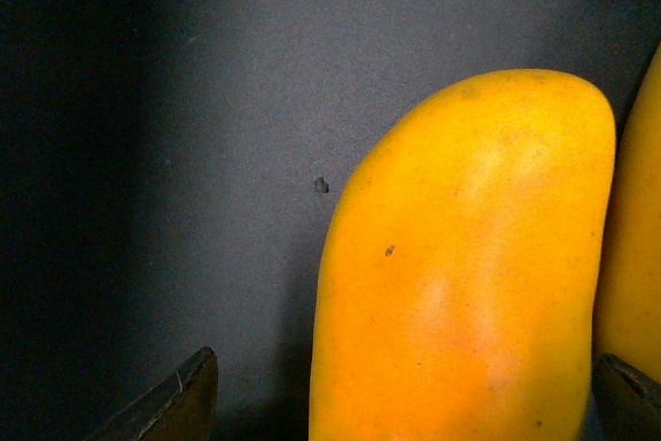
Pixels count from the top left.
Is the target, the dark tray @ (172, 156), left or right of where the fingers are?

left

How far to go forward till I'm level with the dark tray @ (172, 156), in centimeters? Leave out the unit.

6.0

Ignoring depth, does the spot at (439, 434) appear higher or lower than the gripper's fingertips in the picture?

lower

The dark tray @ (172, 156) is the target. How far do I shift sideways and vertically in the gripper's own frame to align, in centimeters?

left 6.7 / up 2.9

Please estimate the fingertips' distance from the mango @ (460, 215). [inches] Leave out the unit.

1.5

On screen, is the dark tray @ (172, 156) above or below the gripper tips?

above

